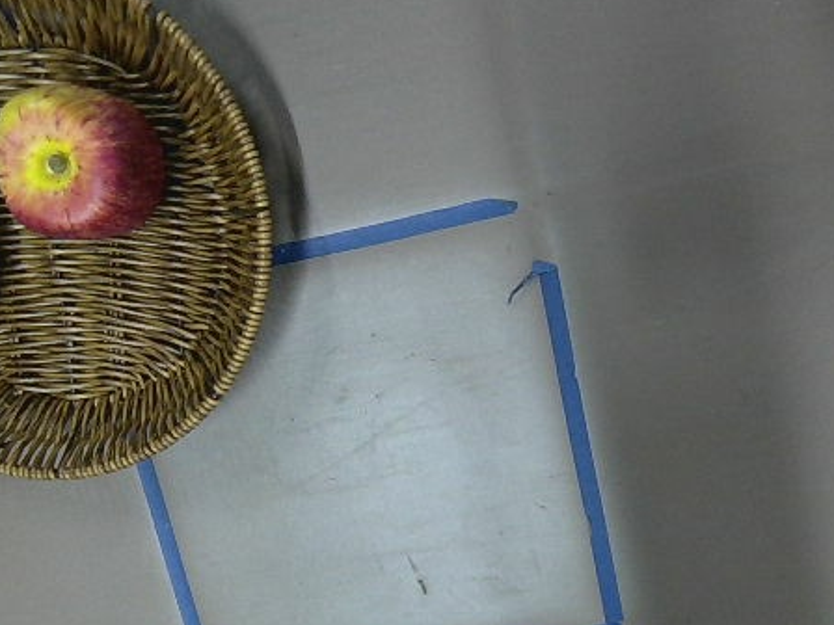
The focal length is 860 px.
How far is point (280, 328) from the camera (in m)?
0.45
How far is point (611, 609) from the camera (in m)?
0.47
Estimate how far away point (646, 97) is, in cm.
41.3
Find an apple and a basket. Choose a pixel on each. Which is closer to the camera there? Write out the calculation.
Apple: pixel (79, 159), depth ~ 37.4 cm
Basket: pixel (213, 330), depth ~ 44.5 cm
Comparison: 37.4 < 44.5
Answer: apple
